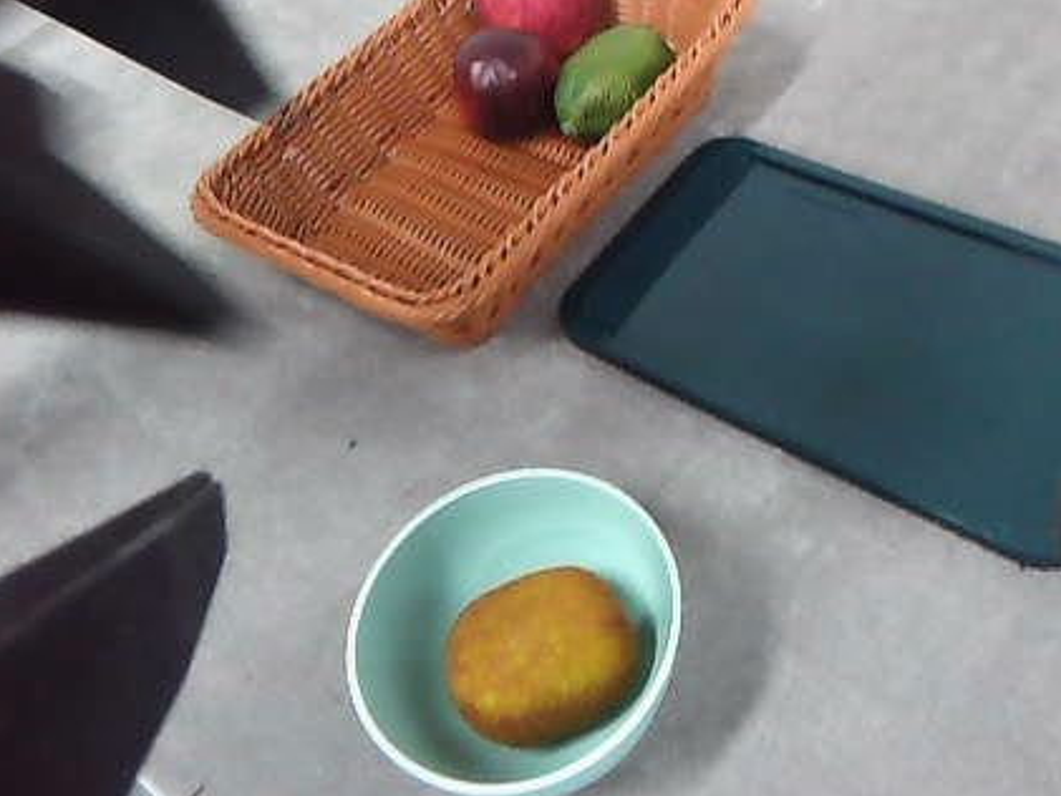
<question>Seen from the wrist camera, is moving the plate near (885, 346) toward the bowl near (407, 600) a move to the right or to the left?</question>
<answer>Left.</answer>
<question>To place the bowl near (407, 600) at the plate near (885, 346), would a person move it down or up in the picture?</question>
<answer>Up.</answer>
<question>Depth relative to the camera, the basket near (396, 200) vs the bowl near (407, 600): closer or farther?</question>
<answer>Farther.</answer>
<question>relative to the camera, is the basket near (396, 200) farther or closer than the yellow-brown fruit?</question>
<answer>Farther.</answer>
<question>Toward the plate near (885, 346), how far does the yellow-brown fruit near (540, 653) need to go in each camera direction: left/right, up/down, forward/back? A rough figure will do.</question>
<answer>Right 6 inches, then up 4 inches, then forward 5 inches.</answer>
<question>Would a person carrying the plate near (885, 346) over to the basket near (396, 200) have to move it toward the right or the left side of the photo?</question>
<answer>Left.</answer>
<question>If the basket near (396, 200) is your reference, is the plate near (885, 346) up or down in this image?</question>
<answer>Down.</answer>
